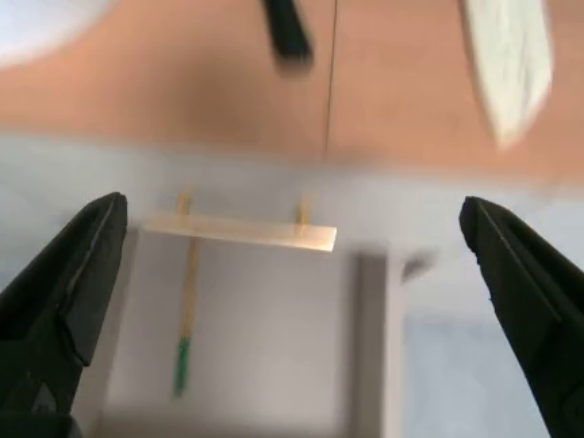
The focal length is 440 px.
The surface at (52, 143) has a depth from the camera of 220 millimetres.
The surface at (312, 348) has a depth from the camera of 552 millimetres.
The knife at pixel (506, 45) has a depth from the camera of 247 millimetres.
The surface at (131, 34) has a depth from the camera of 228 millimetres.
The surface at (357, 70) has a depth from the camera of 237 millimetres.
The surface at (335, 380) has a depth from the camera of 543 millimetres.
